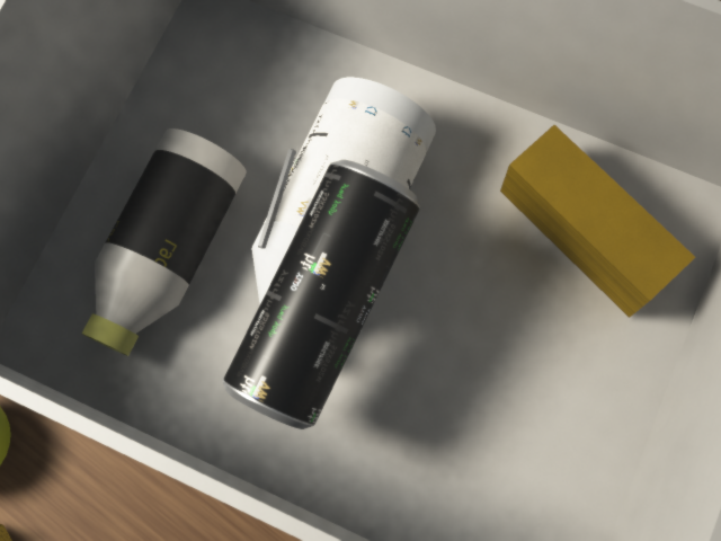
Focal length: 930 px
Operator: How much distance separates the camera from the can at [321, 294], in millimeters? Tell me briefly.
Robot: The can at [321, 294] sits about 460 mm away.
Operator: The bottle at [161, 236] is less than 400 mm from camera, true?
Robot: no
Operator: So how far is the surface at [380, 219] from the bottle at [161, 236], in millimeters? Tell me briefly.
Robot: About 142 mm.
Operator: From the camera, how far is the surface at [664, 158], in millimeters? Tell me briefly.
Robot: Somewhere near 586 mm.
